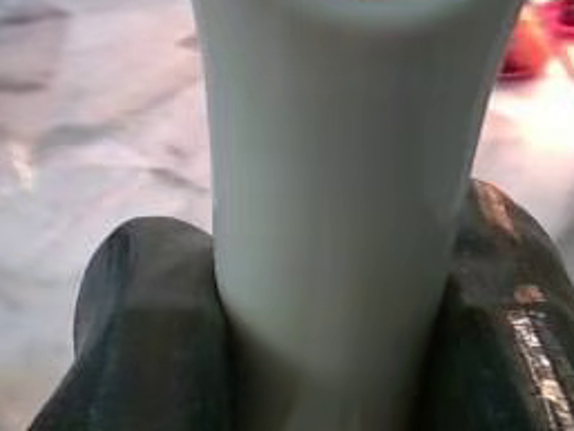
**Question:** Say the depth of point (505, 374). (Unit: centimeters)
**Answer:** 7.4

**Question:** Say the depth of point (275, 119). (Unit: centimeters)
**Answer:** 6.9

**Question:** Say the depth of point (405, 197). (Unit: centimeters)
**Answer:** 6.9

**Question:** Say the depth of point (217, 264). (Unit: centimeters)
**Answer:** 8.1

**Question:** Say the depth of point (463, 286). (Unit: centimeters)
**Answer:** 8.4

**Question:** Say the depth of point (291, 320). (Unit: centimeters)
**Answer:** 7.5

